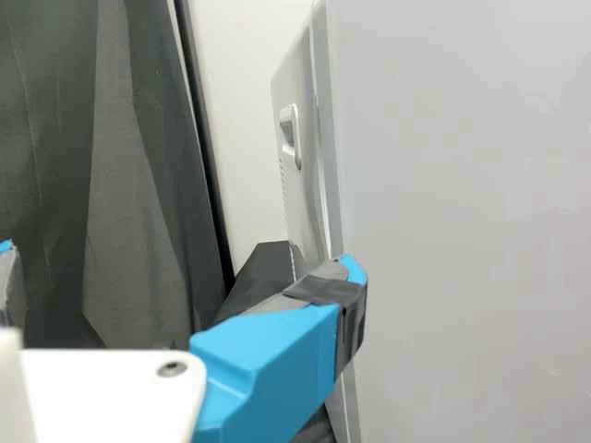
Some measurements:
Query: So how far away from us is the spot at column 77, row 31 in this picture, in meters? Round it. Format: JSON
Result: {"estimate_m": 0.50}
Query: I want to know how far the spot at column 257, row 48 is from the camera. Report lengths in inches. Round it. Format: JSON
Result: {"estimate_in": 25}
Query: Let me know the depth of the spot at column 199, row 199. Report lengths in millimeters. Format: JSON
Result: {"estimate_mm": 643}
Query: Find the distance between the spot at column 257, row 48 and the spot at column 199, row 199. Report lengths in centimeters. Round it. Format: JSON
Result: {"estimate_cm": 25}
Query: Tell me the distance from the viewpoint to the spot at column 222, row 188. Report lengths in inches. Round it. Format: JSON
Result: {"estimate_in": 27}
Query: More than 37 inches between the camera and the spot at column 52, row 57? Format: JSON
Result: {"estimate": false}
